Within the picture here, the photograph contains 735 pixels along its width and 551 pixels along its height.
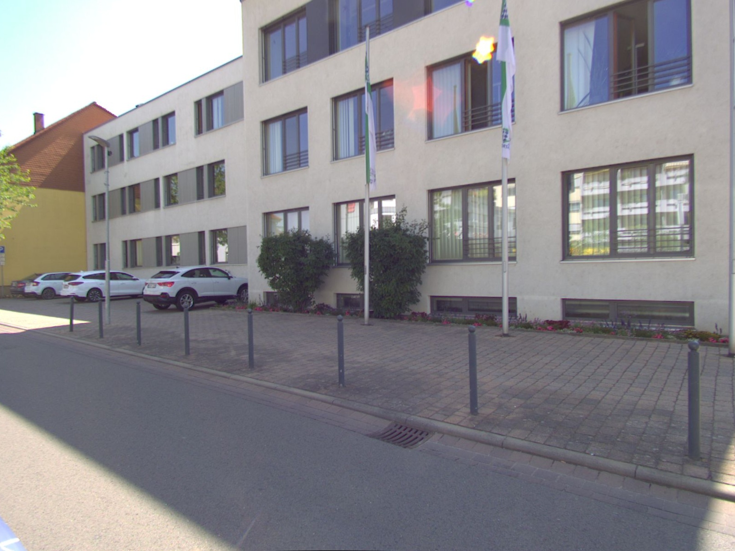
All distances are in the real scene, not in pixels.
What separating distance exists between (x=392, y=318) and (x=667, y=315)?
19.3 feet

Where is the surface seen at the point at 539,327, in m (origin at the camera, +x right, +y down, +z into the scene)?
(3.49, 1.03, 9.61)

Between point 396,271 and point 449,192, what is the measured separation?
2930 millimetres

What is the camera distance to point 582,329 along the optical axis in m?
9.42

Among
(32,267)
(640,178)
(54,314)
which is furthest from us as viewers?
(32,267)

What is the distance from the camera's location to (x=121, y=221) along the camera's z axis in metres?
28.0

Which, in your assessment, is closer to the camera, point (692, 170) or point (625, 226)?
point (692, 170)

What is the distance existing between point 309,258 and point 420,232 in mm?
3766

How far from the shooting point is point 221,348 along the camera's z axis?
28.1ft

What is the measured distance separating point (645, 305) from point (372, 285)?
590 centimetres

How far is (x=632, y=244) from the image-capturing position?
10.1 metres

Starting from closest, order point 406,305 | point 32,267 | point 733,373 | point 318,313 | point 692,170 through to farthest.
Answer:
1. point 733,373
2. point 692,170
3. point 406,305
4. point 318,313
5. point 32,267

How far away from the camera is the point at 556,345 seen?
319 inches

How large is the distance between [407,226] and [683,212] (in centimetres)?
582

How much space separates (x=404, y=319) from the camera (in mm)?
12003

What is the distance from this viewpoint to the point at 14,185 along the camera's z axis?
27.7 metres

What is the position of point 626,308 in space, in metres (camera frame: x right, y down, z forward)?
(5.64, 0.71, 10.45)

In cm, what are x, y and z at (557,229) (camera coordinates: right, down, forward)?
(425, -100, 1061)

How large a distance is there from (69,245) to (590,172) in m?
32.2

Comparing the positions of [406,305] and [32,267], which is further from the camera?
[32,267]

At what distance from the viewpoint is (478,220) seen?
1217 cm

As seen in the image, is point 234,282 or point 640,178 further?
point 234,282

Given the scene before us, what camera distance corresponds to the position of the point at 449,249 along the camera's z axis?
12936mm
